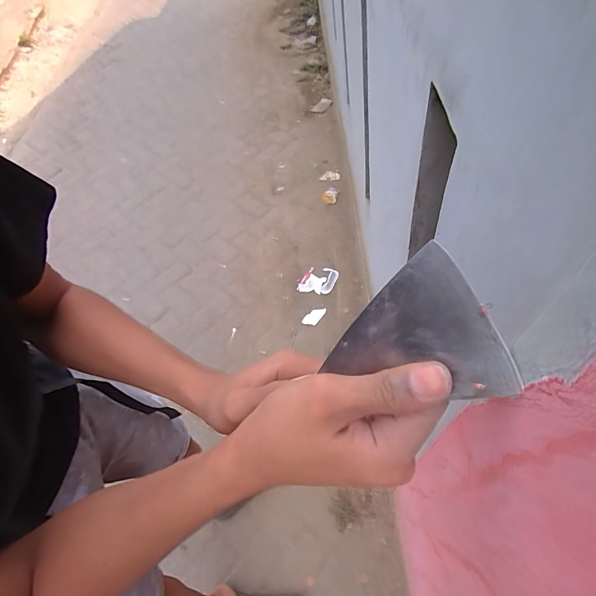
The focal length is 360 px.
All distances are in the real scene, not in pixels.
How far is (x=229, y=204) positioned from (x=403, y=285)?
82.26 inches

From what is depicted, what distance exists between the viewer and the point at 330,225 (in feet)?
6.24

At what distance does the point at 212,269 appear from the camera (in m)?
1.87

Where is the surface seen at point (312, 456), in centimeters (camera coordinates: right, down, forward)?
(0.7, 7.9, 17.8)

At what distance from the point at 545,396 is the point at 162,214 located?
228.3 centimetres

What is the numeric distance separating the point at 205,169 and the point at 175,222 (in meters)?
0.49

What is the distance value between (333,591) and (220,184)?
6.891 feet

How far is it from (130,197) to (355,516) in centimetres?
227.2

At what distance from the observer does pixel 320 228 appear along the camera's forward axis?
1.90 m

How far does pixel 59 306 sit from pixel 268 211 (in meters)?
1.77

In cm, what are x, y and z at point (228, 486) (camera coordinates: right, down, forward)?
(-3.9, 10.7, 20.6)

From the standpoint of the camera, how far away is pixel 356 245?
1.75 meters

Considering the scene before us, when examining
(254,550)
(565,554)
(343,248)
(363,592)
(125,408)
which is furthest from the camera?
(343,248)

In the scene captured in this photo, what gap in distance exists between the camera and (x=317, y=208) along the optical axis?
200.6 cm

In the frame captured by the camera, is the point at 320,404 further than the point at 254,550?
No

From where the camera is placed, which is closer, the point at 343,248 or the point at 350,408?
the point at 350,408

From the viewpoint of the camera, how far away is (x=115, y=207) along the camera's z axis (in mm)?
2304

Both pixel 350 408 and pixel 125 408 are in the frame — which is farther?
pixel 125 408

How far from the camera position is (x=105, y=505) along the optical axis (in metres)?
0.27

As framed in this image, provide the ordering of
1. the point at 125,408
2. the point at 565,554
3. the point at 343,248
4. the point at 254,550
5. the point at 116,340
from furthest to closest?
the point at 343,248
the point at 254,550
the point at 125,408
the point at 116,340
the point at 565,554

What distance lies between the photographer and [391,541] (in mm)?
1092

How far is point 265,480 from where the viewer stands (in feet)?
0.65

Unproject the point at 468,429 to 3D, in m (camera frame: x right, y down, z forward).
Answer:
(0.106, 0.081, 0.215)
